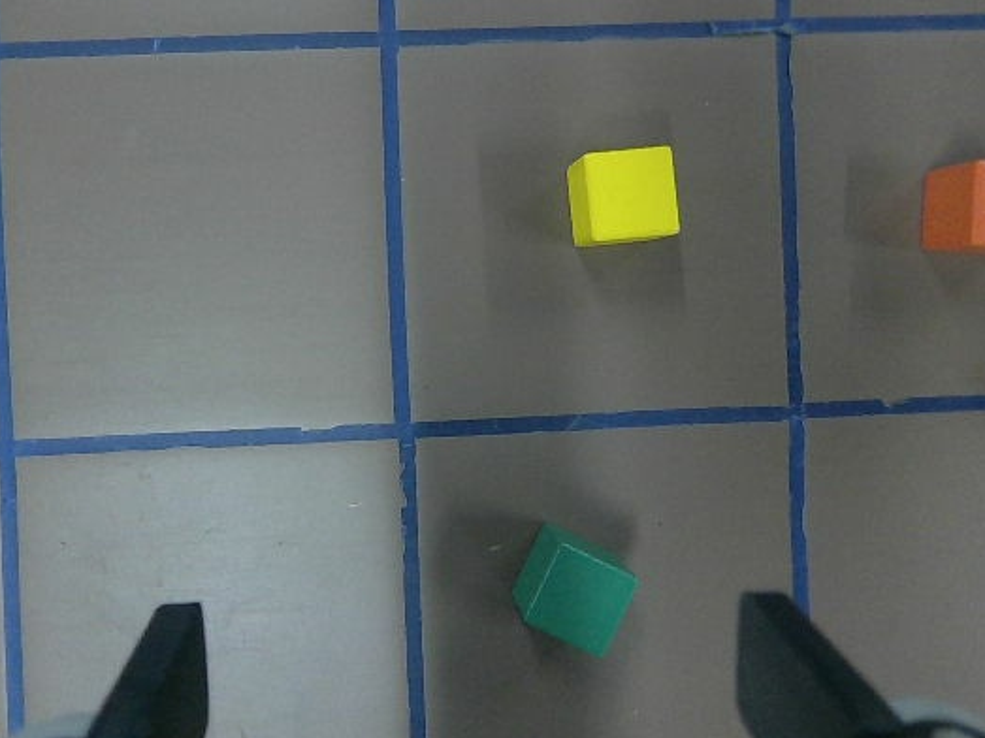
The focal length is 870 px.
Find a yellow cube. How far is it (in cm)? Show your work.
Pixel: (620, 189)
Endpoints: (569, 201), (674, 190)
Size in pixels = sqrt((674 - 569)^2 + (201 - 190)^2) = 106 px
Real size: about 5.9 cm
Distance from the camera = focal length * real size / size in pixels = 870 * 5.9 / 106 = 48.4 cm
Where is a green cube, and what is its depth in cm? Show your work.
Pixel: (573, 588)
Endpoints: (525, 567), (624, 613)
Size in pixels = sqrt((624 - 525)^2 + (613 - 567)^2) = 109 px
Real size: about 5.9 cm
Distance from the camera = focal length * real size / size in pixels = 870 * 5.9 / 109 = 47.1 cm
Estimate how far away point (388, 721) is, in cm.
52.9
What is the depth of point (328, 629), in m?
0.528
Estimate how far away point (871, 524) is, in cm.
53.9
